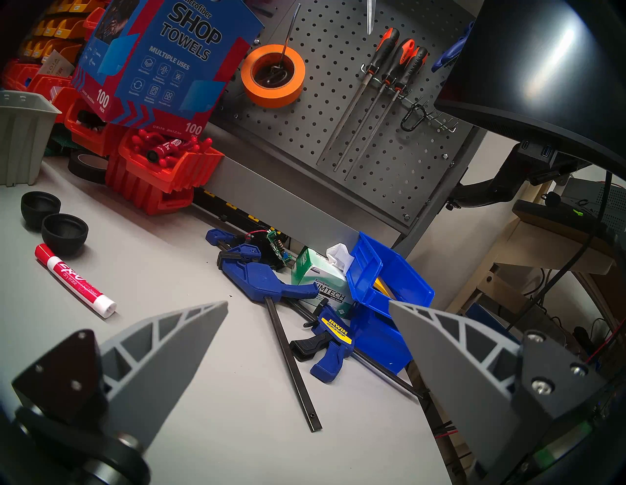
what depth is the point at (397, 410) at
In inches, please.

Looks like 12.1 inches.

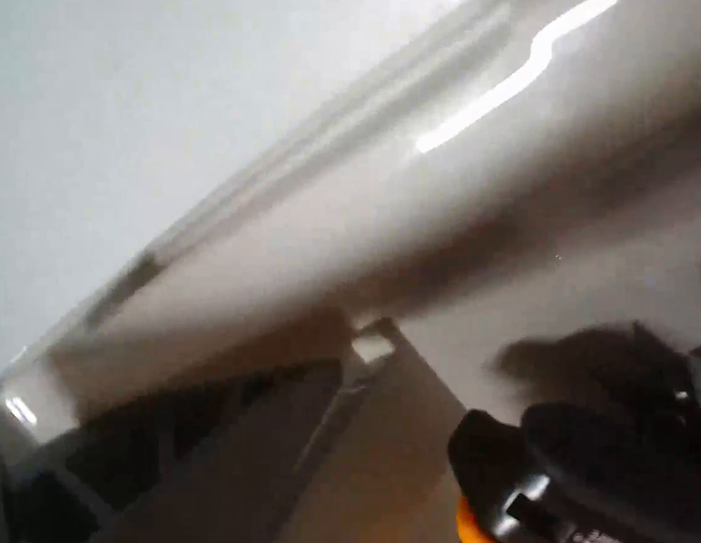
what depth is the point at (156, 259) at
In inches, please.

Looks like 7.1 inches.

